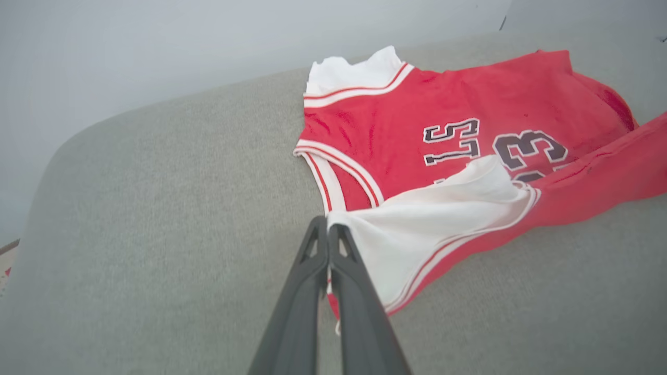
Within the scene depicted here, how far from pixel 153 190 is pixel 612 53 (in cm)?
71.2

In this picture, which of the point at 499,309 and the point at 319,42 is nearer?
the point at 499,309

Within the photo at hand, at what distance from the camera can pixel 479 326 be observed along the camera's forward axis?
21.5 centimetres

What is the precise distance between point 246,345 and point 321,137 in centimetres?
21.9

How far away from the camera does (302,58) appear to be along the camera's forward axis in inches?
22.42

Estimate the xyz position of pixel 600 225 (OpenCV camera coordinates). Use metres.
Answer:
(0.271, 0.046, 0.246)

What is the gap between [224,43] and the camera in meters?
0.495

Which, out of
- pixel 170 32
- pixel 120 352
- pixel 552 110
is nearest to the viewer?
pixel 120 352

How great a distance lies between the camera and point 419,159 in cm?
28.3

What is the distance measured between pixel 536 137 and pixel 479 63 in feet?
0.494

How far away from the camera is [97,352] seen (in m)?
0.217

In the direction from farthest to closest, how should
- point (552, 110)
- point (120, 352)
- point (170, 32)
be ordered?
point (170, 32)
point (552, 110)
point (120, 352)

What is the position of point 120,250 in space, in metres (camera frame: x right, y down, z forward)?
(-0.224, 0.075, 0.265)

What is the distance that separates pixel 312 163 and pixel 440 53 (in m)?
0.286

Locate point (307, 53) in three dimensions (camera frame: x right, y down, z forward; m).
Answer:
(-0.054, -0.280, 0.566)

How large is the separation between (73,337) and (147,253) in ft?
0.315

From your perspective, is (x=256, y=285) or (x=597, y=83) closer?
(x=256, y=285)

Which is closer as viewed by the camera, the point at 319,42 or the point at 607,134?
the point at 607,134

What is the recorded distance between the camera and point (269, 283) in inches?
9.30

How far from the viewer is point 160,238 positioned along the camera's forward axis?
0.877 feet

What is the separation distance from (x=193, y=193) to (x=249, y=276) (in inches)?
4.78

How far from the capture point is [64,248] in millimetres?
276

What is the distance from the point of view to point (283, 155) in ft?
1.005
